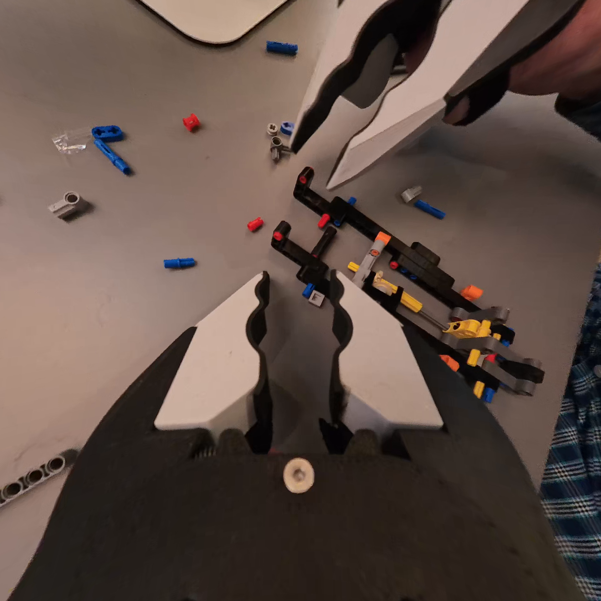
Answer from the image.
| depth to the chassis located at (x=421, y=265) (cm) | 17.4 |
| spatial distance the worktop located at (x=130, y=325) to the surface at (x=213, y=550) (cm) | 12.6 |
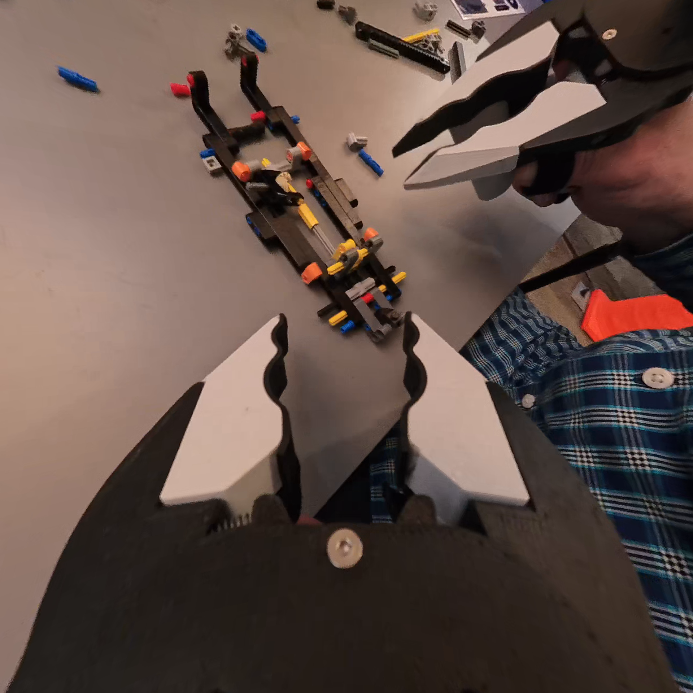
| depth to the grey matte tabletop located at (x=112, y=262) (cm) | 15.2 |
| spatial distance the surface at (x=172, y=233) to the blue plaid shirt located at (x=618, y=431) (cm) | 27.5 |
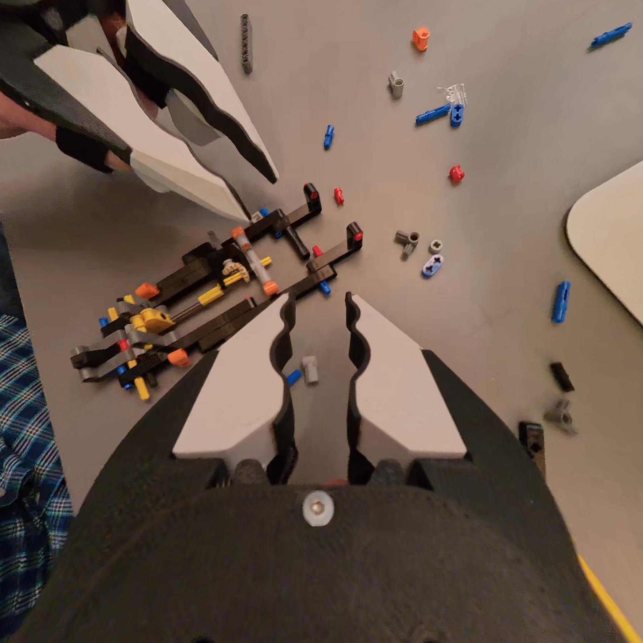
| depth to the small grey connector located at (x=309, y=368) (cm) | 16.5 |
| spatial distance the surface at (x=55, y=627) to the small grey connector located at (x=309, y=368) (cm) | 13.1 |
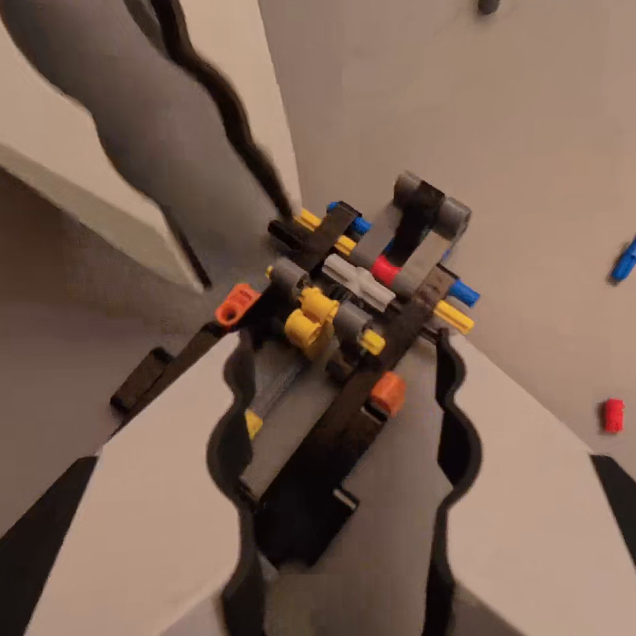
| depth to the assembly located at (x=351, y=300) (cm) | 16.9 |
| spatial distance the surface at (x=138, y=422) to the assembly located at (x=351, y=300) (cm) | 8.5 |
